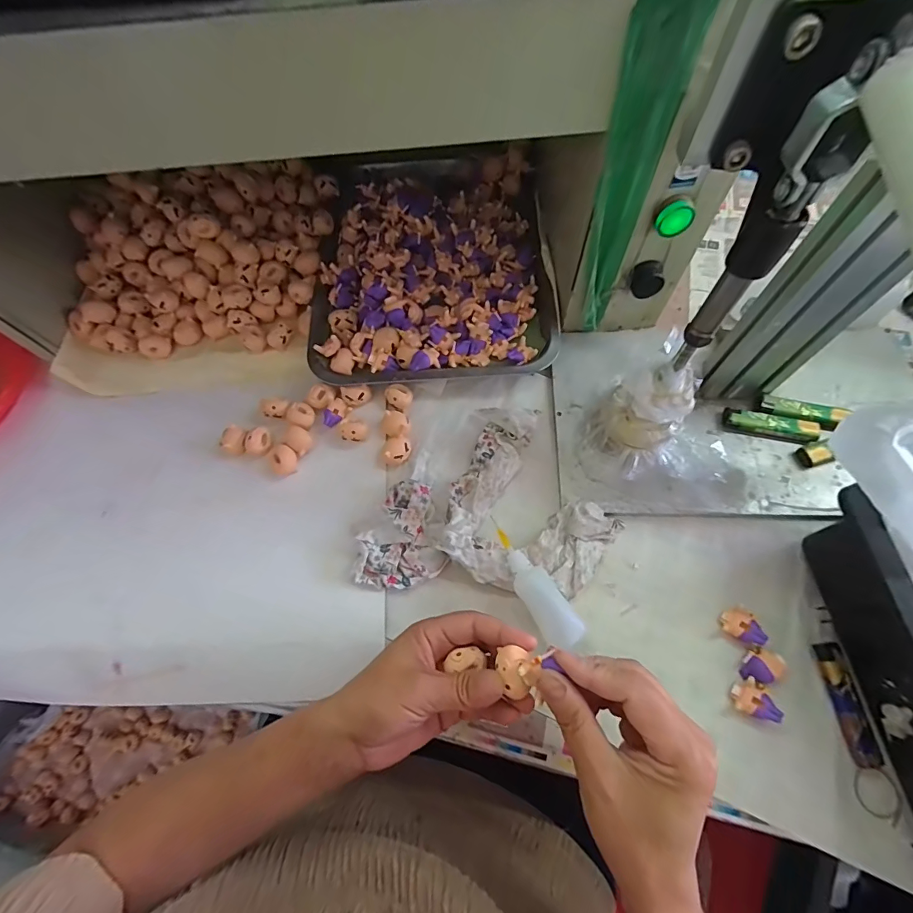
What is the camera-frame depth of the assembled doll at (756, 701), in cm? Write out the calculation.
Edges: (732, 686), (781, 723)
True size across the line of sight ≈ 4.6 cm
Size in pixels = √((781 - 732)² + (723 - 686)²) = 61 px
Focal length ≈ 420 px
Distance = focal length × true size / size in pixels = 420 × 4.6 / 61 = 31.7 cm
